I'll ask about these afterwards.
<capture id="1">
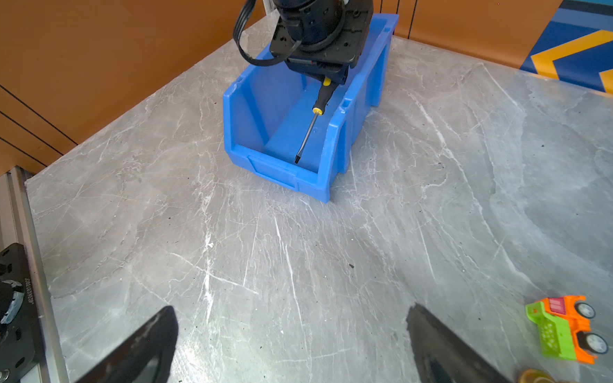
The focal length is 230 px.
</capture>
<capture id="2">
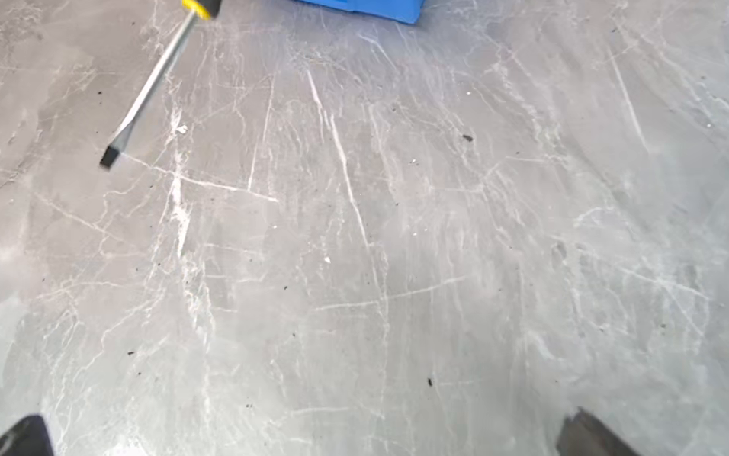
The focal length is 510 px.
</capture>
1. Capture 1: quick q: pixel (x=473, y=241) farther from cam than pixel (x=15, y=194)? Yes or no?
no
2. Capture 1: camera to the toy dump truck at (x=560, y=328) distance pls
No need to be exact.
204mm
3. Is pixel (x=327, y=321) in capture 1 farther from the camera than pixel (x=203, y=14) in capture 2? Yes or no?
yes
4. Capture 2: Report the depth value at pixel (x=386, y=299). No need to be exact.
261mm
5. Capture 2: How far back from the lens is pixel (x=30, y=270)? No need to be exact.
301mm
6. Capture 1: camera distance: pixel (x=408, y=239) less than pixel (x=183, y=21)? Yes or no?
yes
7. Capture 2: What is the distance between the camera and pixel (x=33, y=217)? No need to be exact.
317mm
